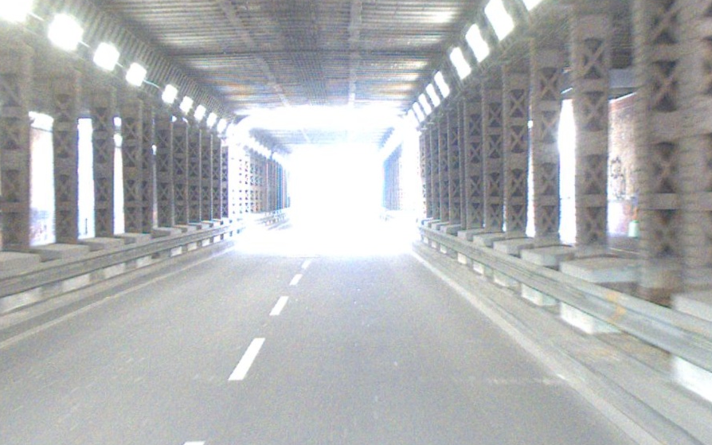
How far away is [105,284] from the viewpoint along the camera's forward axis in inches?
870

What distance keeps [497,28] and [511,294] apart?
16.5 ft

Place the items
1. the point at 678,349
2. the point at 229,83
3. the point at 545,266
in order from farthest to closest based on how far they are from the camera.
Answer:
the point at 229,83 > the point at 545,266 > the point at 678,349

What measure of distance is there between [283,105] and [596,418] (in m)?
38.5

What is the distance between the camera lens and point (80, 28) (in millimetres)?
21133

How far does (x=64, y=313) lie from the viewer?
57.4 ft

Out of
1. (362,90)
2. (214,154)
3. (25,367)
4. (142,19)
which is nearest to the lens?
(25,367)

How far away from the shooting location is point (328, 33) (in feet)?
87.9

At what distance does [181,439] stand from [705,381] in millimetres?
3597

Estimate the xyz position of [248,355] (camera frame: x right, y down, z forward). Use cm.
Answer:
(-104, 123, 1256)

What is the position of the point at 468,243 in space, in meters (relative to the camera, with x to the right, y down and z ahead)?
(2.25, 0.39, 25.71)

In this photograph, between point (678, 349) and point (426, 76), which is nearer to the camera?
point (678, 349)

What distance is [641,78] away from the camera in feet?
39.4

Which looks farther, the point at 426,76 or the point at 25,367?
the point at 426,76

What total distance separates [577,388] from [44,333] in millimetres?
7294

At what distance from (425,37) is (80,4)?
8473mm

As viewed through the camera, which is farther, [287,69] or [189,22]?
[287,69]

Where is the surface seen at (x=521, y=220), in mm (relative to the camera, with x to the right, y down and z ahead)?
(2865, -36, 22244)

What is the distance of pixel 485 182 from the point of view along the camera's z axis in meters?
29.1

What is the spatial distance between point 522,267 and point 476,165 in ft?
35.9

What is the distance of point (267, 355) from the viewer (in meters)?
12.6

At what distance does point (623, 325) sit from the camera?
36.9ft

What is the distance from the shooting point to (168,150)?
3413 centimetres
